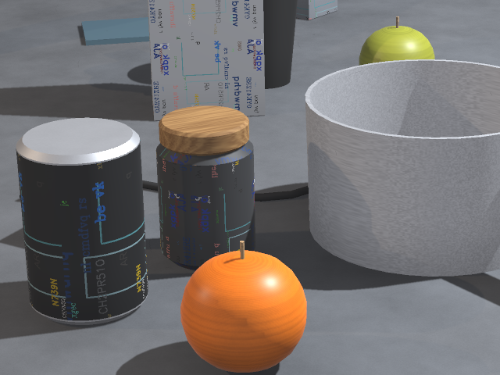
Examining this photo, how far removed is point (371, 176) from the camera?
34.88 inches

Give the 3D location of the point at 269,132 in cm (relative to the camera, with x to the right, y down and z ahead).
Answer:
(1.6, -4.6, 116.1)

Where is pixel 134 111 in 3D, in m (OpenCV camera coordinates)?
(-0.101, -0.066, 1.219)

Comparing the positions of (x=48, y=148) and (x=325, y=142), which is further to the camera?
(x=325, y=142)

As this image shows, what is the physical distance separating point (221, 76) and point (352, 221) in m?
0.312

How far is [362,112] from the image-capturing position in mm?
1018

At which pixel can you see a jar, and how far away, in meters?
[205, 184], 0.885 meters

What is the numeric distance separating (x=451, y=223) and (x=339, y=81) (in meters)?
0.162

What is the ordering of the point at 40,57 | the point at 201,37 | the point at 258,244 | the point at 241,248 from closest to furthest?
the point at 241,248 < the point at 258,244 < the point at 201,37 < the point at 40,57

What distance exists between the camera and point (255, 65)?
1182 mm

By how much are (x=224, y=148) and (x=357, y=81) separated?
165 millimetres

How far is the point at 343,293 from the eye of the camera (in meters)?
0.879

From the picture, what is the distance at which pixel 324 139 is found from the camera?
2.979 feet

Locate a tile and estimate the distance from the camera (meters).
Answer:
(116, 31), 1.440 meters

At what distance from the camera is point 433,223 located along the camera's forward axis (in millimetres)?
884

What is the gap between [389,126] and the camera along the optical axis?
1030 millimetres

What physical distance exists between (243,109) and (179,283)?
1.076 ft

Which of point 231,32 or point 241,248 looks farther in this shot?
point 231,32

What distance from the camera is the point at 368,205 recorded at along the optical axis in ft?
2.936
